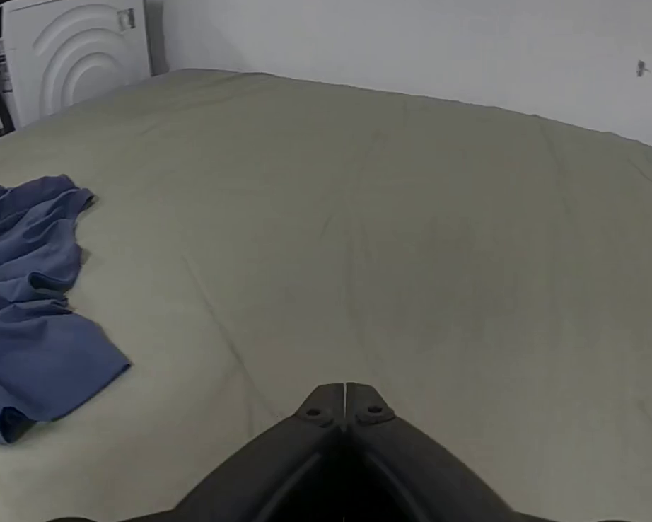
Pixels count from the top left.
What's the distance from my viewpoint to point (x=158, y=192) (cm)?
Roughly 53 cm from the viewpoint.
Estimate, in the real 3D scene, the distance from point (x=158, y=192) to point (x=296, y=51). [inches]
34 in
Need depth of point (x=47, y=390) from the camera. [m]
Point (x=47, y=390) sits about 0.28 m away.
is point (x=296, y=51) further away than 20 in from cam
yes
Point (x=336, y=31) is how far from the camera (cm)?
It's about 107 cm away.
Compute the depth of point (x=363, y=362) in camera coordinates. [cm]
Depth: 31 cm.
